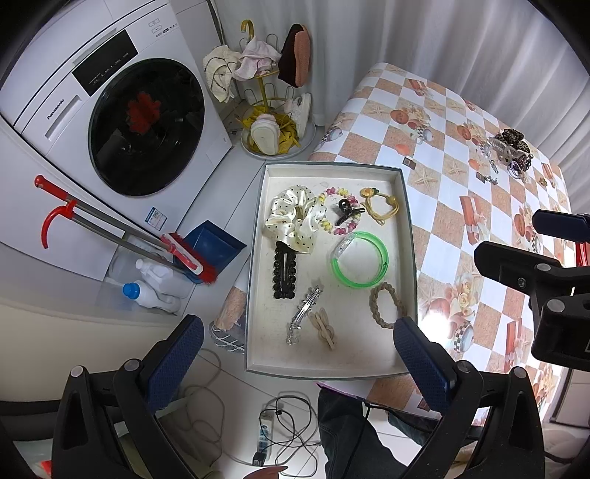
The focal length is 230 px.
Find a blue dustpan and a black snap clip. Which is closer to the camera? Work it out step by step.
Blue dustpan: pixel (210, 247), depth ≈ 92.8 cm
Black snap clip: pixel (283, 270), depth ≈ 29.5 cm
Depths: 29.5 < 92.8
Closer: black snap clip
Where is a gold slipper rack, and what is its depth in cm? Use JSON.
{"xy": [263, 92], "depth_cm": 81.0}
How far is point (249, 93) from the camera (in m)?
1.054
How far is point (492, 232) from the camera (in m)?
0.300
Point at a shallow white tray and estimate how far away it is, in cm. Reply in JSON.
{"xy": [332, 361], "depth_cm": 26.7}
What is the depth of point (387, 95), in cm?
40.6
